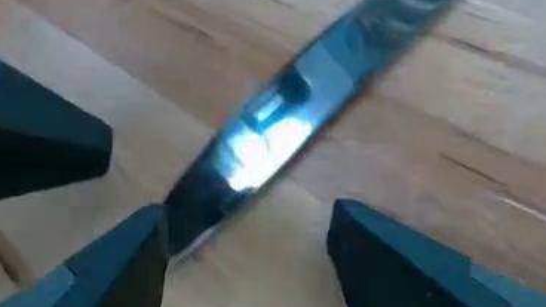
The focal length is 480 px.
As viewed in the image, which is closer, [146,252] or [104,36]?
[146,252]

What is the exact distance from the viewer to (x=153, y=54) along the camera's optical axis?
0.469 feet

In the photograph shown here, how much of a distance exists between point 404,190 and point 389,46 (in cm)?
3.1

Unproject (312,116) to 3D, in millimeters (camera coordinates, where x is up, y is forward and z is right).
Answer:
(9, 115, 9)

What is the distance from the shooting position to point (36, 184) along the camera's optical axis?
0.392 ft

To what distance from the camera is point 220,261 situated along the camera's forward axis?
124 mm

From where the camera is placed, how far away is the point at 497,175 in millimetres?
100

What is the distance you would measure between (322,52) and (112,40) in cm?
7.5

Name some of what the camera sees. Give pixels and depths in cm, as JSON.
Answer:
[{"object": "knife", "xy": [331, 67], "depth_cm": 11.4}]

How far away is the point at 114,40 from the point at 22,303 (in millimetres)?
110

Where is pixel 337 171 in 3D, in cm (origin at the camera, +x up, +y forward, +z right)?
(-0.4, 11.4, 1.4)

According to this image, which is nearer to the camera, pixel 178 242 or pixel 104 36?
pixel 178 242

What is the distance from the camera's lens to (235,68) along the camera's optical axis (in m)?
0.130

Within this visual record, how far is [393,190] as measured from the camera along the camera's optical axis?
10.8 centimetres

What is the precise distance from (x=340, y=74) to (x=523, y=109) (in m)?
0.037

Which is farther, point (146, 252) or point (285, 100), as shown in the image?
point (285, 100)

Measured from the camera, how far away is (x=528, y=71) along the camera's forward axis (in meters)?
0.099

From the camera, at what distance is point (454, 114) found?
104 mm
